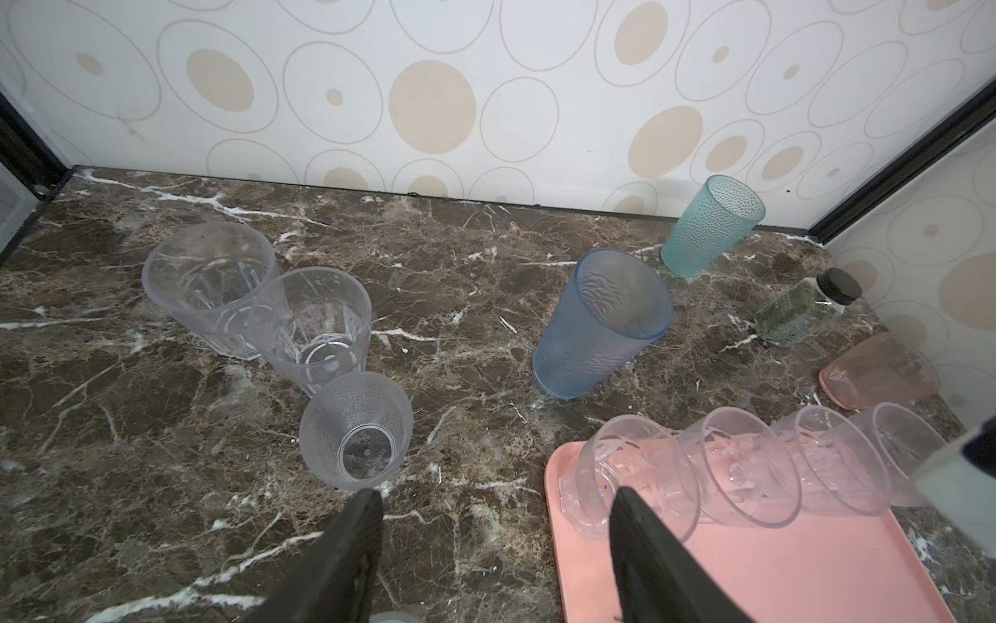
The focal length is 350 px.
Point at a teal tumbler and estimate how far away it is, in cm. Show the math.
Position in the image: (724, 211)
Edge pixels: (687, 206), (729, 248)
Size in the image = sqrt((729 - 687)^2 + (248 - 206)^2) = 59 px
True size: about 7.3 cm
Depth = focal length * true size / size in the image = 350 * 7.3 / 59 = 43.3 cm
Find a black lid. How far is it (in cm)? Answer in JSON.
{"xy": [835, 282], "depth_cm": 40.3}
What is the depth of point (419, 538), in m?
0.279
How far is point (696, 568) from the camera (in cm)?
6.7
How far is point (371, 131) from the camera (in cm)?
43.6
